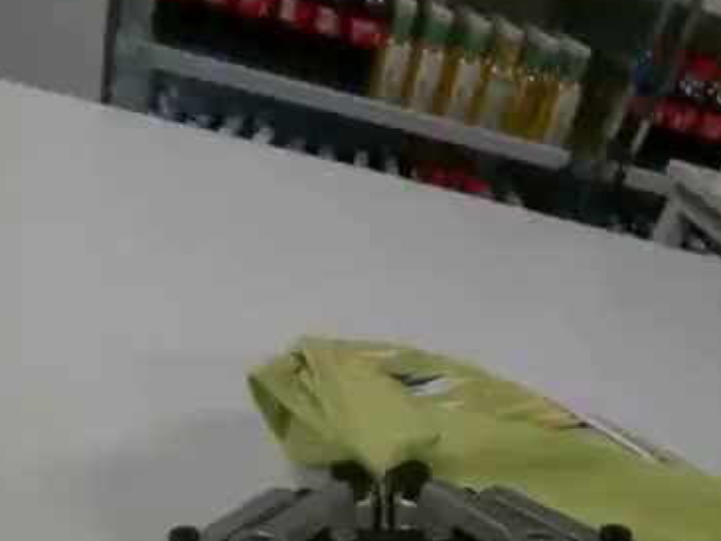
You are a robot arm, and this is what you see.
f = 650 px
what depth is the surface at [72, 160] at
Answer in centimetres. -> 47.1
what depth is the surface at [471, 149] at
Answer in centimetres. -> 150.4
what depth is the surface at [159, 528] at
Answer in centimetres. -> 22.2
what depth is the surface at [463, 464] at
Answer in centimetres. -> 25.6
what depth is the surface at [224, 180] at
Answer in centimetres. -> 51.4
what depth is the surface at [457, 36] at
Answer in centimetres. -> 128.9
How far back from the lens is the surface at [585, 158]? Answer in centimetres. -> 130.8
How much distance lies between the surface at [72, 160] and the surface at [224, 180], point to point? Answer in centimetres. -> 11.2
